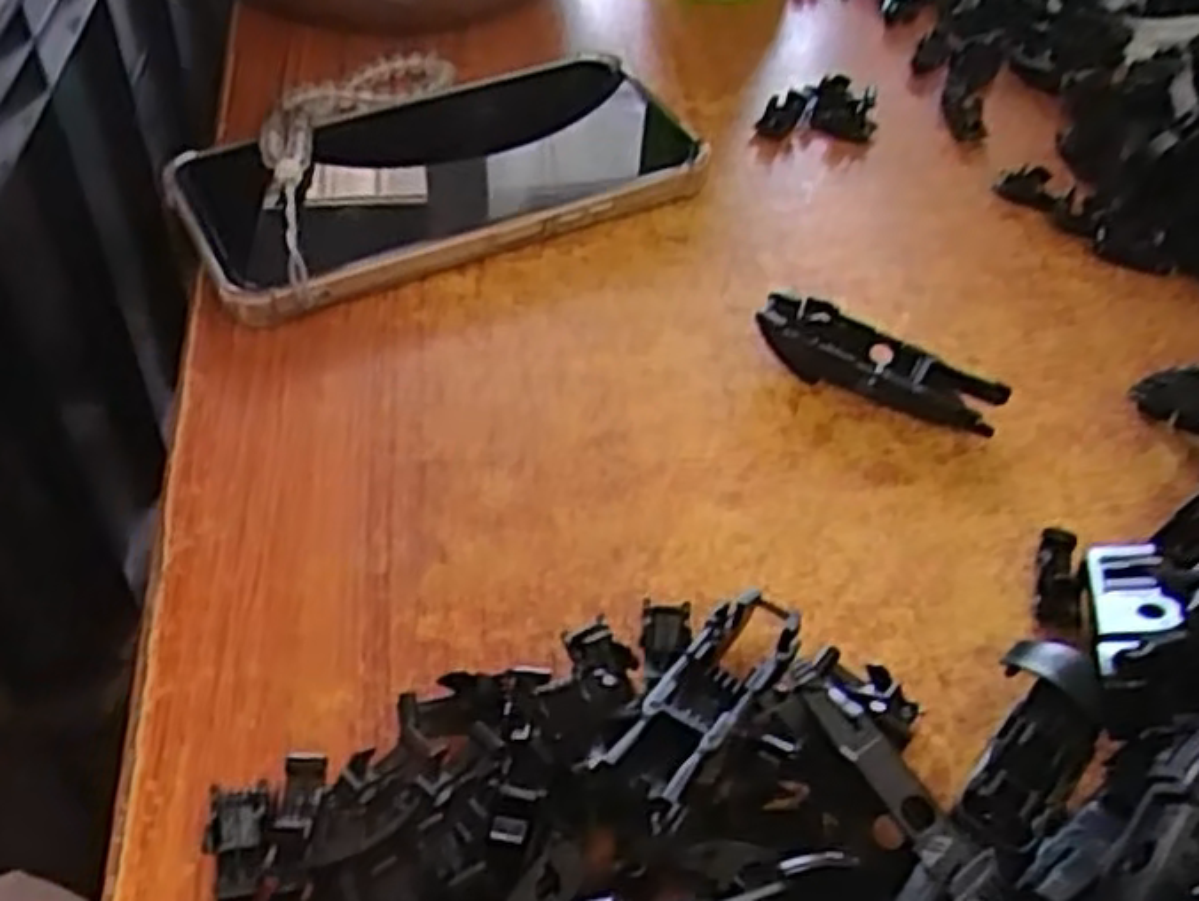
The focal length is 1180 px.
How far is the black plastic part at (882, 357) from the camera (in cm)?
34.0
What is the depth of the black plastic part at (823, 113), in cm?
43.8
